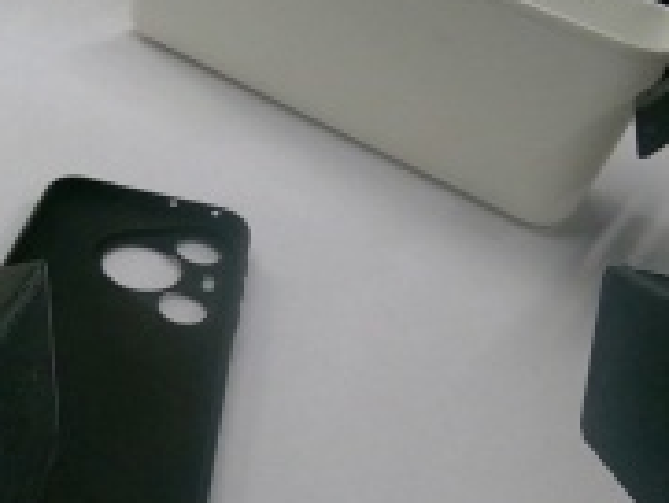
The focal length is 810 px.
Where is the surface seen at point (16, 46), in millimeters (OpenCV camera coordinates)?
(-165, -107, 408)

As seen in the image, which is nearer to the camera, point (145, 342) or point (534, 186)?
point (145, 342)

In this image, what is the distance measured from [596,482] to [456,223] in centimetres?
14.7

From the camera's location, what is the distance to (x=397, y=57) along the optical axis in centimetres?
38.7

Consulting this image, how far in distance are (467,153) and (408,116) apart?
0.110 ft

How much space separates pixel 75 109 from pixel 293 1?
11.8 cm

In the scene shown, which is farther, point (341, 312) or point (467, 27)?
point (467, 27)

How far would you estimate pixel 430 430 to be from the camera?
26.2 centimetres

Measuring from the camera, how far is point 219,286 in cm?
28.6

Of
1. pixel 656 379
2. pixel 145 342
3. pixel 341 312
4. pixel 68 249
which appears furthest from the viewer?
pixel 341 312

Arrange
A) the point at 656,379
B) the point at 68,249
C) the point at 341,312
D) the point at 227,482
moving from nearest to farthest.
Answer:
1. the point at 656,379
2. the point at 227,482
3. the point at 68,249
4. the point at 341,312

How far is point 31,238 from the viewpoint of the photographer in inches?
10.74

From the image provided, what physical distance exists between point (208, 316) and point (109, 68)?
7.93 inches

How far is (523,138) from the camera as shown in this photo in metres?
0.377

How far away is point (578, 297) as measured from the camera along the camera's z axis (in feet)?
1.175

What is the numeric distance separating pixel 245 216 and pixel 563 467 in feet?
0.514

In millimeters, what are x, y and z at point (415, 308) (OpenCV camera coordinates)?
(30, 23, 316)

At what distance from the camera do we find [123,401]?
0.227 m

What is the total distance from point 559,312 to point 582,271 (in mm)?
41

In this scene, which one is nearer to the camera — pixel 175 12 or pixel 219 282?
pixel 219 282

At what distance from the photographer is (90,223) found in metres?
0.291

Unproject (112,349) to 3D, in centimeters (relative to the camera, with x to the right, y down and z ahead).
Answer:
(-6.9, 3.1, 24.4)

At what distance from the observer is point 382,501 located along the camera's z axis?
0.231 metres
